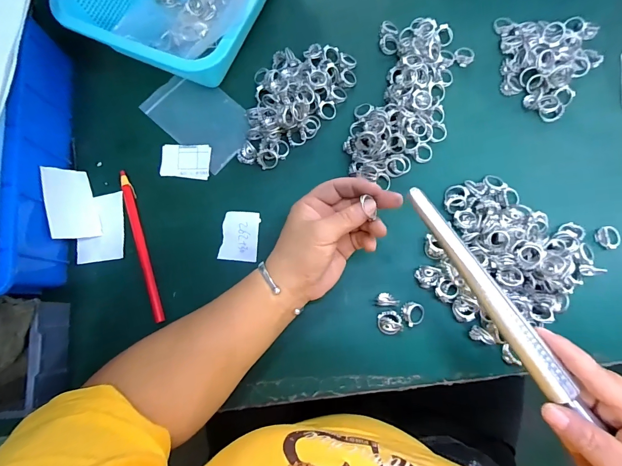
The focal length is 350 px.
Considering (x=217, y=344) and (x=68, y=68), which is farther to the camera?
(x=68, y=68)

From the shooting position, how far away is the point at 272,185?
0.382 m

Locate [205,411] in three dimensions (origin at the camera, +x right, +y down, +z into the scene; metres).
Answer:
(-0.090, 0.154, 0.297)

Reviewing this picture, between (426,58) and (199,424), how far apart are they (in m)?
0.430

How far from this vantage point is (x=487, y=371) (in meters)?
0.332

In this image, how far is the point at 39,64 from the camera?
353 millimetres

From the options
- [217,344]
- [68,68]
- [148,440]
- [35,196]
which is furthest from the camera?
[68,68]

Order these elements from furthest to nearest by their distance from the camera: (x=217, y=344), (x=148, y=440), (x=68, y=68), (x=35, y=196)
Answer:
(x=68, y=68) → (x=35, y=196) → (x=217, y=344) → (x=148, y=440)

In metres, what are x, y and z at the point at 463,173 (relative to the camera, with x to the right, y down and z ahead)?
(0.165, -0.065, 0.375)

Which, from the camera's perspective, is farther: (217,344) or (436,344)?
(436,344)

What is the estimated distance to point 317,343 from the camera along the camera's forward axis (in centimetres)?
34.2

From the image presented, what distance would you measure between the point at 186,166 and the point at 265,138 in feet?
0.307

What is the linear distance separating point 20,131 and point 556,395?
1.596 ft

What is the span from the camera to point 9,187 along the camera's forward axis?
29.8cm

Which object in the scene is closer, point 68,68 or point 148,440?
point 148,440

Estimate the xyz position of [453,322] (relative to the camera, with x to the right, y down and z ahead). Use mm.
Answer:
(141, 89, 343)

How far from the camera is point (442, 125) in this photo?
0.386 metres

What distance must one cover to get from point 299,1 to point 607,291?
47.8cm

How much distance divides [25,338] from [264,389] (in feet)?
0.706

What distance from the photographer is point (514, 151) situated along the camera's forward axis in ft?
1.268

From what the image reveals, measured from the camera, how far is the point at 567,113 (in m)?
0.390

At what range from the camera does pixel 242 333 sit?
29.1 centimetres

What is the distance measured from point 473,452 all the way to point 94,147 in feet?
1.740
